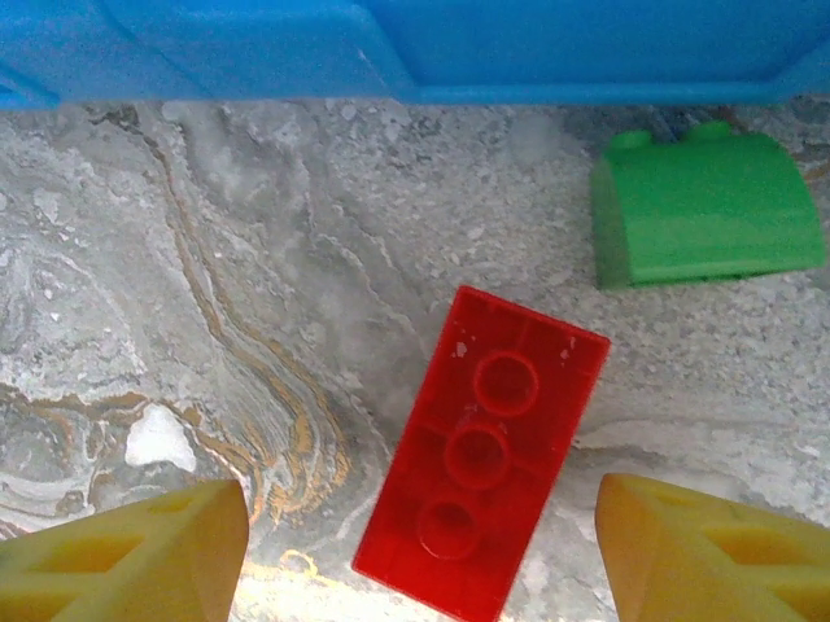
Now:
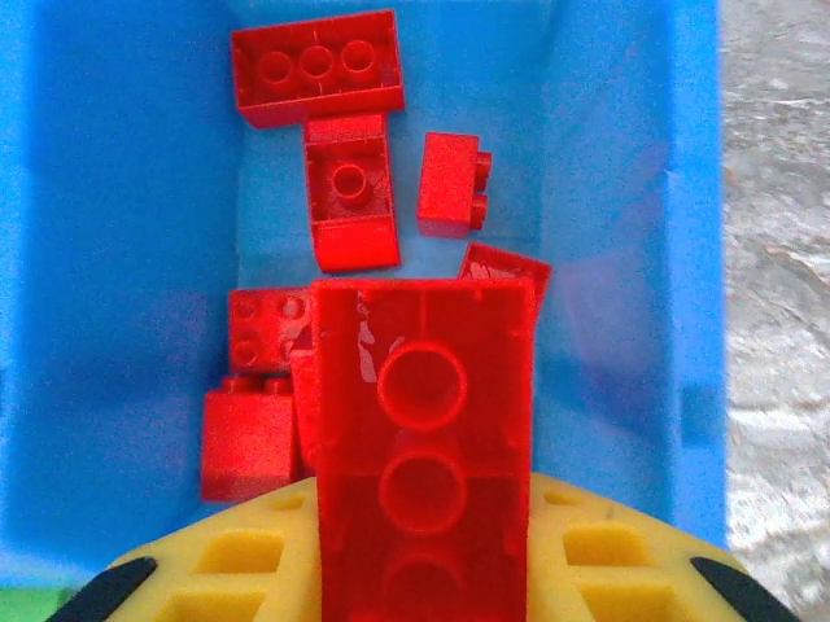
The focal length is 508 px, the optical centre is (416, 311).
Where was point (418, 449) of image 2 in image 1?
moved
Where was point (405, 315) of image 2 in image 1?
moved
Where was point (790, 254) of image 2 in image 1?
out of view
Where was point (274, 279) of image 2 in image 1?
out of view
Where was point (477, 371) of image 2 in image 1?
moved
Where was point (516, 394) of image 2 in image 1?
moved
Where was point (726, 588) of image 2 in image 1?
on the gripper
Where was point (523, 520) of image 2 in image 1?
on the gripper
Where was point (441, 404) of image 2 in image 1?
moved
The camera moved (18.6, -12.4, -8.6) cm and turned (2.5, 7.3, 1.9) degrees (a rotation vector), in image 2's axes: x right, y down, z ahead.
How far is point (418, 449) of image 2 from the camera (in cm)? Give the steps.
Same point in image 1: it moved, so can't triangulate
Estimated depth ~ 6.8 cm
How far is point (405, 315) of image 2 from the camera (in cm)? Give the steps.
Same point in image 1: it moved, so can't triangulate
Estimated depth ~ 6.8 cm
